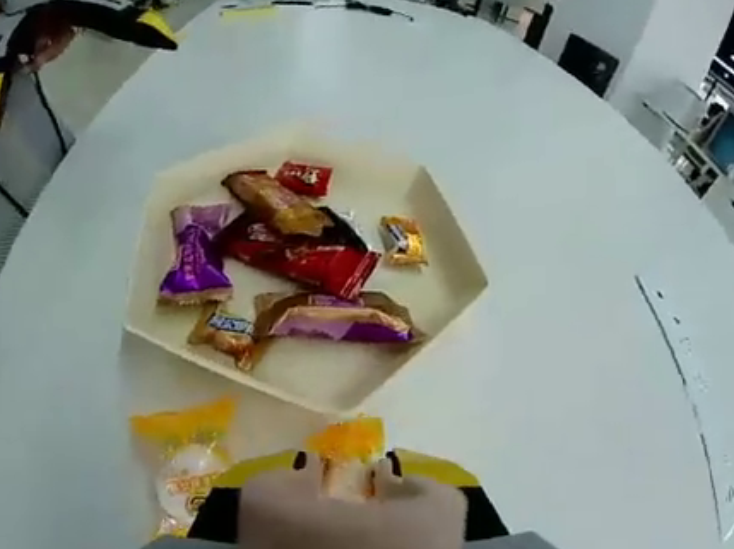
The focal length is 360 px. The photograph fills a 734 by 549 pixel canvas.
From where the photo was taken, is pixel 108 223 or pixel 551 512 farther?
pixel 108 223

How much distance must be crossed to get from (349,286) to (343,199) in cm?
9.8

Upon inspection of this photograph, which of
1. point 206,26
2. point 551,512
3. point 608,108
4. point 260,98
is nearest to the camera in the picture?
point 551,512

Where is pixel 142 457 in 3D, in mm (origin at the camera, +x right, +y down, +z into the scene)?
(-109, 88, 134)

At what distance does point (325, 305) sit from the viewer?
180mm

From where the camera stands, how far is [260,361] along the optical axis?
17.4cm

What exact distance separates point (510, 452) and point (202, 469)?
159 mm

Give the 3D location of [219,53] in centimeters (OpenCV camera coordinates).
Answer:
(-22.9, -35.9, 46.7)

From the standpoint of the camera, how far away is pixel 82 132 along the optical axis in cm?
29.1

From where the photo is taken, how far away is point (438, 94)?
0.469 metres

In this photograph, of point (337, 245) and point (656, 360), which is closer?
point (337, 245)

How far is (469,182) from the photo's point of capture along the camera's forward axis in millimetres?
330

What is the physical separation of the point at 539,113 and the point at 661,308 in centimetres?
40.6

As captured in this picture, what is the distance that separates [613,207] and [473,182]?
8.79 inches

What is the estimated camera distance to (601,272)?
0.292m

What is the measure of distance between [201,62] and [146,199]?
0.337 meters

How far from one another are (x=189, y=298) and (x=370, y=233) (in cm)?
12.7

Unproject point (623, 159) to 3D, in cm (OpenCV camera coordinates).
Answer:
(48.6, -22.4, 53.4)

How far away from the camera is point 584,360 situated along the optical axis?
0.224m

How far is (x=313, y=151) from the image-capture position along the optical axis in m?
0.274

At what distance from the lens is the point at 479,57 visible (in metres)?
0.724

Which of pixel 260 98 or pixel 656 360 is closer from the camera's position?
pixel 656 360

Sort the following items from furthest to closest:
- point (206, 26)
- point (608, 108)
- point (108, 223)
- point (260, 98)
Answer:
point (608, 108) > point (206, 26) > point (260, 98) > point (108, 223)
